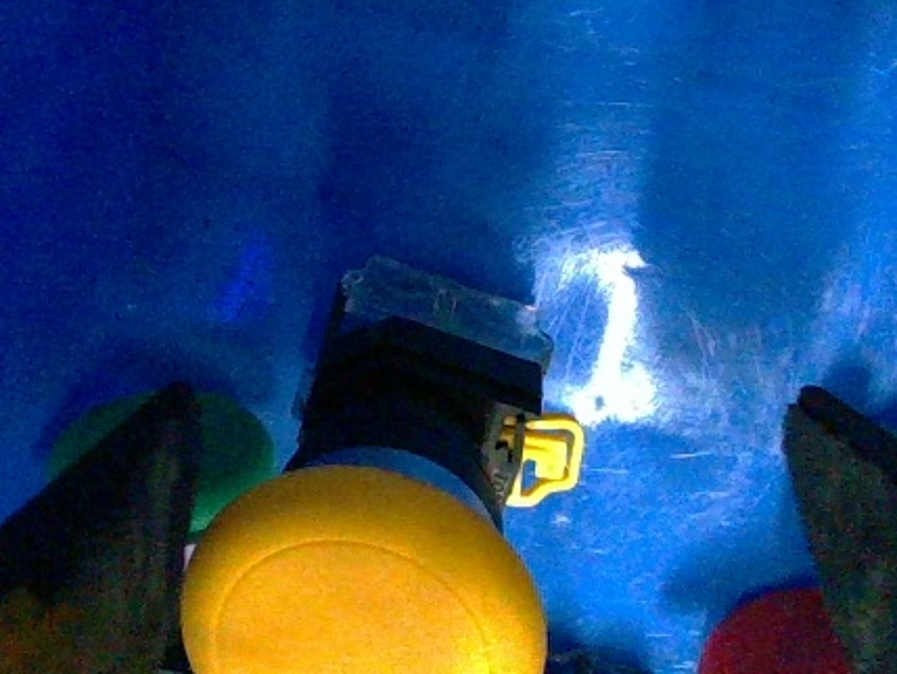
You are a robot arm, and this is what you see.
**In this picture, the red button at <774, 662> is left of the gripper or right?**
Right.

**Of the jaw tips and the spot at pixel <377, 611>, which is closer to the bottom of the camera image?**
The spot at pixel <377, 611>.

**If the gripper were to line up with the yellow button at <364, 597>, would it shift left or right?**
Left.

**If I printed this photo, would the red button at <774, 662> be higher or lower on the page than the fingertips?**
Lower.

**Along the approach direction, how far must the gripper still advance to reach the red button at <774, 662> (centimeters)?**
0.8cm.

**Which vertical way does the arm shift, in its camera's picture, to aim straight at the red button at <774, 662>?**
Down.

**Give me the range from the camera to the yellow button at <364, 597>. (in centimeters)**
7.8cm.

